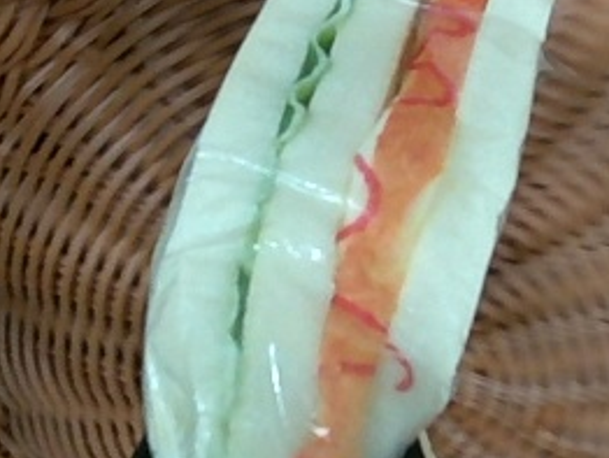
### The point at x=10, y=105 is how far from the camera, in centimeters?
22.1 cm.

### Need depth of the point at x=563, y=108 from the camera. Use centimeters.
20.1 cm.

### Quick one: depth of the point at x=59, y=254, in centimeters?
23.4 cm.

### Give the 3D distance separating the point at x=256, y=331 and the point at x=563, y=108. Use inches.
4.0 in.

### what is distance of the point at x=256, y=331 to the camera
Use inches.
5.3 in.

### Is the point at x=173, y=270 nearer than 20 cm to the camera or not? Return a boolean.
True

